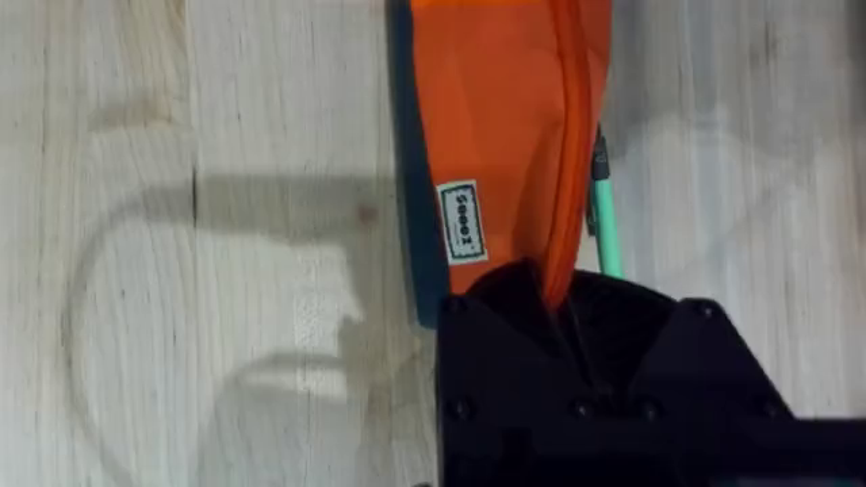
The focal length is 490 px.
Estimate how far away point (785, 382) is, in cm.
30.2
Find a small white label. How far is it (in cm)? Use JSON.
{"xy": [458, 195], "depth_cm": 20.8}
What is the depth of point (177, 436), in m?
0.24
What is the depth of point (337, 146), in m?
0.26
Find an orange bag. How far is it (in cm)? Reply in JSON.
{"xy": [512, 54], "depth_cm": 19.5}
